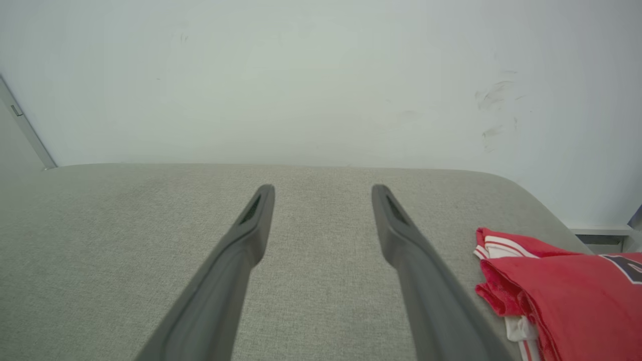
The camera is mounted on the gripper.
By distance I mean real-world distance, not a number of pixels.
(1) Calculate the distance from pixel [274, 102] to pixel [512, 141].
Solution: 60.9 centimeters
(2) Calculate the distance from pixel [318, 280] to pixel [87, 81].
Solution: 85.4 centimeters
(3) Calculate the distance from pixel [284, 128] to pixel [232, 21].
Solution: 26.8 centimeters
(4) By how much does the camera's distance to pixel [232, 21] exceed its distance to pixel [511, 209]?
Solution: 16.8 centimeters
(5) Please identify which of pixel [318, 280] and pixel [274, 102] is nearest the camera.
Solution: Pixel [318, 280]
